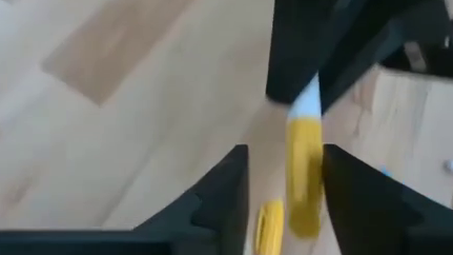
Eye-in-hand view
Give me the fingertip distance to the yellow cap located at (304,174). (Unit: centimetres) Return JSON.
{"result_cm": 0.9}
